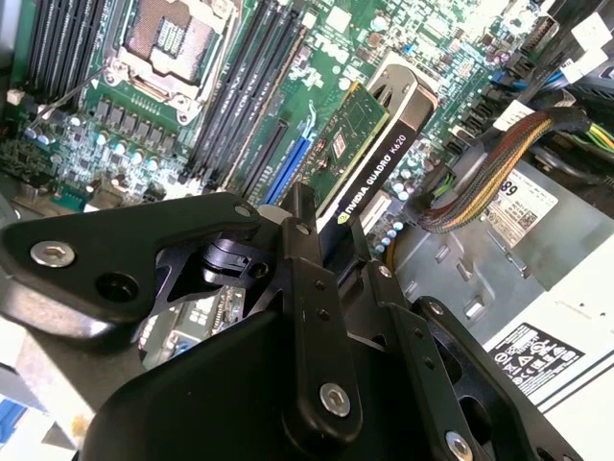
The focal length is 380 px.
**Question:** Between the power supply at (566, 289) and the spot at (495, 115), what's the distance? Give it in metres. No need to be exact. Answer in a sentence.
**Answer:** The estimated distance from the spot at (495, 115) to the power supply at (566, 289) is 0.14 meters.

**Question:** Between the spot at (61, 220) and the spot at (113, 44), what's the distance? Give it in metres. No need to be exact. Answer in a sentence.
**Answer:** The estimated distance from the spot at (113, 44) to the spot at (61, 220) is 0.25 meters.

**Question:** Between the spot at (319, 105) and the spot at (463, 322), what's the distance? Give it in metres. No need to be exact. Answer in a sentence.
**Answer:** The estimated distance from the spot at (463, 322) to the spot at (319, 105) is 0.18 meters.

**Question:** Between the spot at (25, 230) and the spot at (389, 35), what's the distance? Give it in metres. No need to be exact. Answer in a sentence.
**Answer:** The estimated distance from the spot at (389, 35) to the spot at (25, 230) is 0.26 meters.

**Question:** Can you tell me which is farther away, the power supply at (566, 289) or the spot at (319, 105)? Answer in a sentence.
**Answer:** Comparing how far the power supply at (566, 289) and the spot at (319, 105) are from the camera, the farther is the spot at (319, 105).

